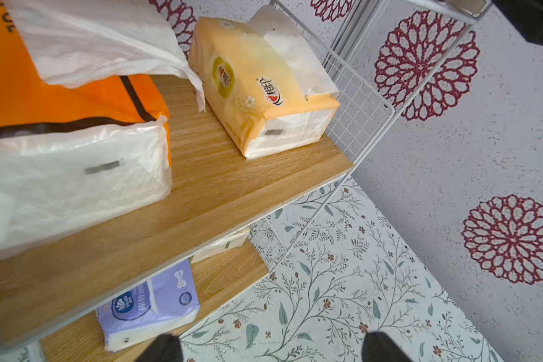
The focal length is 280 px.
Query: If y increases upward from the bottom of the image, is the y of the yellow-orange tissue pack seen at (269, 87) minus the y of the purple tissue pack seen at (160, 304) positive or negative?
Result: positive
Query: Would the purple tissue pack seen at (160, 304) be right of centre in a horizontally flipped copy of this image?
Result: yes
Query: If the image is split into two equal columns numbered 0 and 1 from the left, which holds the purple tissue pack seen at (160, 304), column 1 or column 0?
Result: column 0
